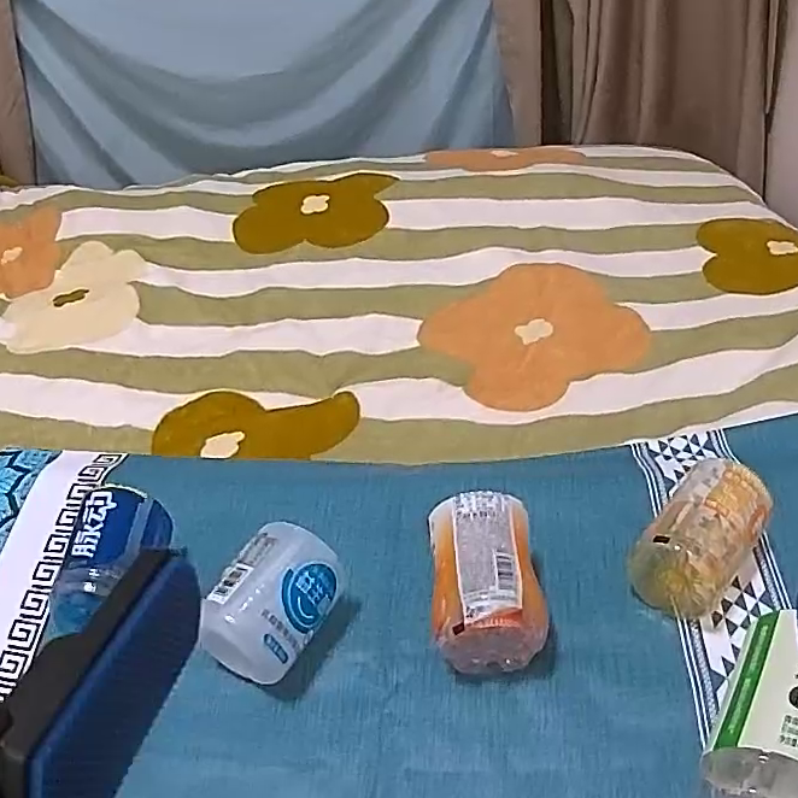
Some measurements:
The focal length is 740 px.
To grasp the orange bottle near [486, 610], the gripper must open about 5.2cm.
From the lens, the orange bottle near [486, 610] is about 34.3cm away.
